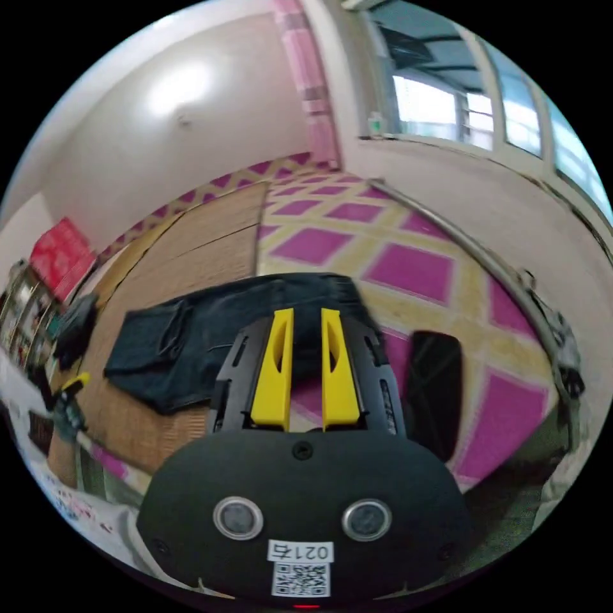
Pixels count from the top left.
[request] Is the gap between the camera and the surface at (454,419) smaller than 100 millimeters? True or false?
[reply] False
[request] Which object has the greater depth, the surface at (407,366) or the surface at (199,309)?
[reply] Checking the surface at (407,366) against the surface at (199,309), the farther from the camera turns out to be the surface at (199,309).
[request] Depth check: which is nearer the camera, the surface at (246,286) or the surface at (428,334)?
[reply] From the camera's viewpoint, the closer of the surface at (246,286) and the surface at (428,334) is the surface at (428,334).
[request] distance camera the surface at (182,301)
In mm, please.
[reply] The surface at (182,301) sits 419 millimeters from the camera.
